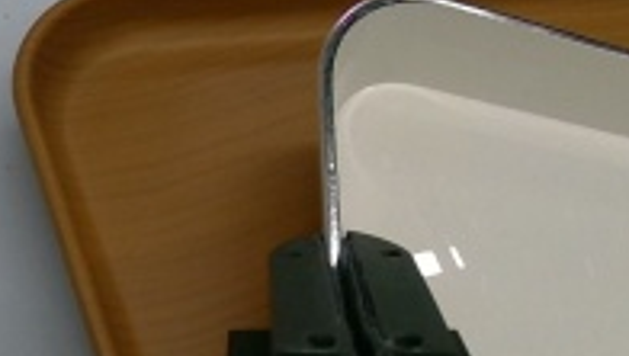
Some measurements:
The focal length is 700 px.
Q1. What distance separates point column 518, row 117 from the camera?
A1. 18.5 centimetres

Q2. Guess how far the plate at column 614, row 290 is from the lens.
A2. 16.0 centimetres

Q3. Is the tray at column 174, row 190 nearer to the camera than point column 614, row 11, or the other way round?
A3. the tray at column 174, row 190

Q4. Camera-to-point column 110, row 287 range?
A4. 12.0 centimetres

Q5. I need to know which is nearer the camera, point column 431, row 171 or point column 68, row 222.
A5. point column 68, row 222

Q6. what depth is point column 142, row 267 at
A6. 12.4 centimetres

